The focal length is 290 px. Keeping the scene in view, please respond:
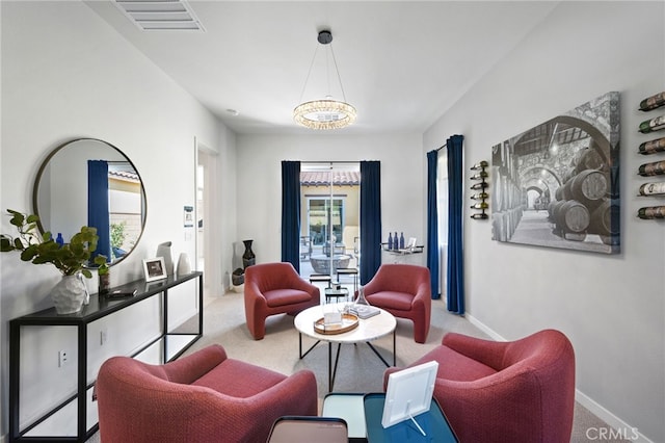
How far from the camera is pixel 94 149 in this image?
2375mm

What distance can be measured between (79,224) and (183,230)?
1.58 meters

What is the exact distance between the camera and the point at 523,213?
107 inches

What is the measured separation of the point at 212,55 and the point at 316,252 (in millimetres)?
3891

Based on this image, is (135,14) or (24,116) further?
(135,14)

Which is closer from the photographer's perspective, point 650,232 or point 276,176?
point 650,232

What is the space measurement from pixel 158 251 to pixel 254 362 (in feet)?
5.35

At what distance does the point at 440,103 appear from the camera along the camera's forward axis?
4.29m

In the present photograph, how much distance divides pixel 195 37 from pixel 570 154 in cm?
331

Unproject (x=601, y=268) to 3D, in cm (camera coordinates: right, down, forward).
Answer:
(182, 32, 197)

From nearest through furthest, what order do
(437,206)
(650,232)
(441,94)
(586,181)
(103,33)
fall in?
1. (650,232)
2. (586,181)
3. (103,33)
4. (441,94)
5. (437,206)

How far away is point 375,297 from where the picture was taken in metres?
3.49

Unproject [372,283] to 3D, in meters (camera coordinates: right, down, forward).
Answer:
(0.52, 0.80, 3.77)

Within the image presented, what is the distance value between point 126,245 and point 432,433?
9.45 ft

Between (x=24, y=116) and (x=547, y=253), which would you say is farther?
(x=547, y=253)

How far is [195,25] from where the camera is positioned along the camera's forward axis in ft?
7.93

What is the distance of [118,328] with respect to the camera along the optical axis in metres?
2.69

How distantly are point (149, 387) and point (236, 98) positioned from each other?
3798mm

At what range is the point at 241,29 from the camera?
258 cm

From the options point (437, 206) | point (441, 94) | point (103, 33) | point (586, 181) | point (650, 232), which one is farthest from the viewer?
point (437, 206)

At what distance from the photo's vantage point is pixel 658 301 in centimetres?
163

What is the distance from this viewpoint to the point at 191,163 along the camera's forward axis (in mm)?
4055

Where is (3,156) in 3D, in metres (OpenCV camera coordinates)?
(-1.96, -0.39, 1.73)
